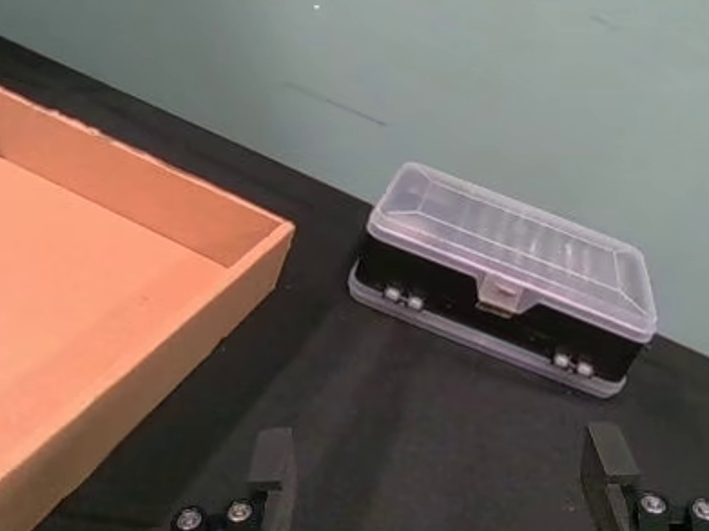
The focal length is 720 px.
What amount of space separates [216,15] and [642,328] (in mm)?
586

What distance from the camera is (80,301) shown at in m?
0.320

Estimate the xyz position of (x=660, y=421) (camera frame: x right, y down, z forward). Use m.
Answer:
(0.163, 0.083, 0.380)

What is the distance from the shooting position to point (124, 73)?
839mm

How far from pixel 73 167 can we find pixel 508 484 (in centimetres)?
26.9

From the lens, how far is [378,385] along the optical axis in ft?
1.102

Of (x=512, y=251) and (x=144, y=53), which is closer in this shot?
(x=512, y=251)

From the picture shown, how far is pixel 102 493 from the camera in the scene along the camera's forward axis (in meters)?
0.248

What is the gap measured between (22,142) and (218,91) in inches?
17.19

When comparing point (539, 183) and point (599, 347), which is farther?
point (539, 183)

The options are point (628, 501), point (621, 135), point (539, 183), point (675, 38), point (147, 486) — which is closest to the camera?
point (628, 501)

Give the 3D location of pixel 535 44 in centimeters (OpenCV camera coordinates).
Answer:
(17.0, -20.8, 64.9)

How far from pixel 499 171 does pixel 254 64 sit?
0.947ft

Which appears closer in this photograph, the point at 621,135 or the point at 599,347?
the point at 599,347

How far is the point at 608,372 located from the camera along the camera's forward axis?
1.211ft

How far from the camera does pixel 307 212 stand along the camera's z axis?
0.446 metres

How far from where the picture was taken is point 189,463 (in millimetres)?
270

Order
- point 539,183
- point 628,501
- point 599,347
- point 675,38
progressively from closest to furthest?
1. point 628,501
2. point 599,347
3. point 675,38
4. point 539,183

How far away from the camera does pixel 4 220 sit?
35.2 centimetres

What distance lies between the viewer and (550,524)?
29.8cm

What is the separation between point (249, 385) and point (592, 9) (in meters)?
0.489

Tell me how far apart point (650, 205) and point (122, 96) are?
0.484 meters

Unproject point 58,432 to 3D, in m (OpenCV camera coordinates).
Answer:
(-0.084, 0.047, 0.212)
